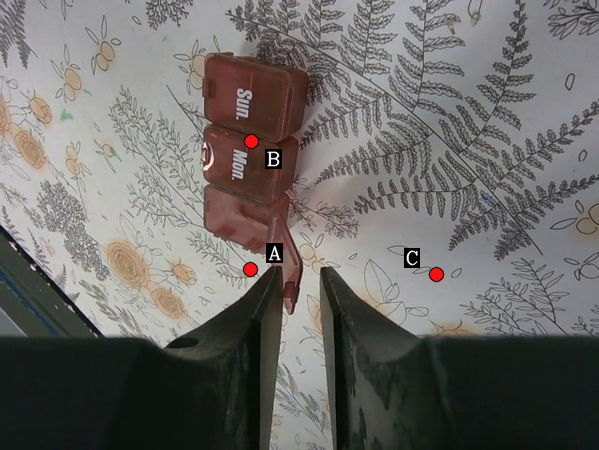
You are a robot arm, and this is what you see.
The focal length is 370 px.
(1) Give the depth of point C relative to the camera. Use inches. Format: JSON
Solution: {"value_in": 6.7}
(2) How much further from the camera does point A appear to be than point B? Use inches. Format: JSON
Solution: {"value_in": 2.6}
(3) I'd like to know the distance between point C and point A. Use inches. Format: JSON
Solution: {"value_in": 4.2}
